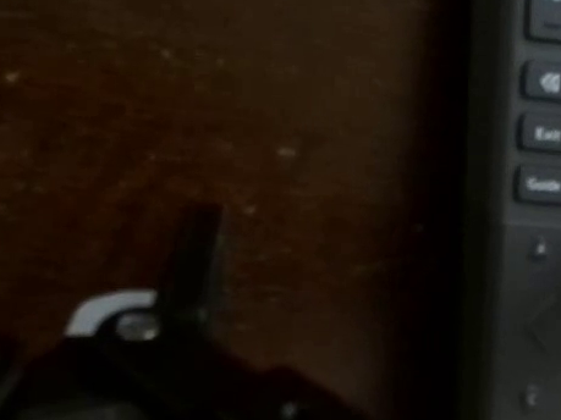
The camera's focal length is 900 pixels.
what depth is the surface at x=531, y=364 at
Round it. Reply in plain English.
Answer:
In this image, the depth of the surface at x=531, y=364 is roughly 16 cm.
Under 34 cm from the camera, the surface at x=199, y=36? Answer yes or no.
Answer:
Yes.
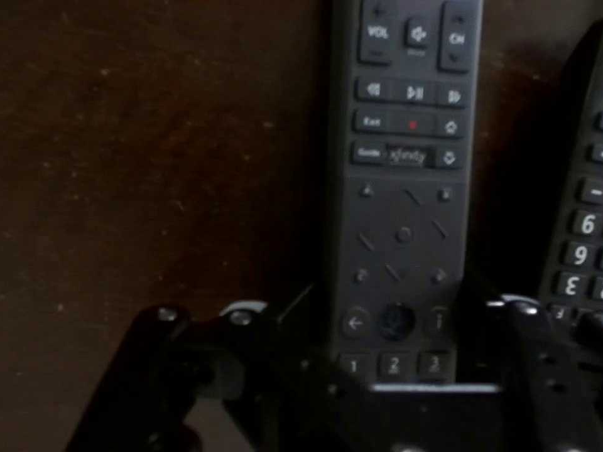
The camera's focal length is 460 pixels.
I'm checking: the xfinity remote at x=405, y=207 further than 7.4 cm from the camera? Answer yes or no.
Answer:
Yes.
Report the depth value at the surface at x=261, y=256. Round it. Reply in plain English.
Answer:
From the viewpoint of this photo, the surface at x=261, y=256 is 15 cm away.
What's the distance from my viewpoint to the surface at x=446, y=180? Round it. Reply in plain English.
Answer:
The scene depth at the surface at x=446, y=180 is 14 cm.
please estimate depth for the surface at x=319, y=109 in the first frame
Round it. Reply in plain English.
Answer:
Measured from the camera, the surface at x=319, y=109 in the first frame is 17 cm away.
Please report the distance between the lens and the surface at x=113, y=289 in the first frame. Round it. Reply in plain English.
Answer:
The depth of the surface at x=113, y=289 in the first frame is 16 cm.
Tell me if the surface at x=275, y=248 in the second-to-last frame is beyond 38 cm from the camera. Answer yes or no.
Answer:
No.
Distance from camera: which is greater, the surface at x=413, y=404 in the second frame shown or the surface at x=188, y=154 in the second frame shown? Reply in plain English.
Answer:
Of the surface at x=413, y=404 in the second frame shown and the surface at x=188, y=154 in the second frame shown, the one farther from the camera is the surface at x=188, y=154 in the second frame shown.
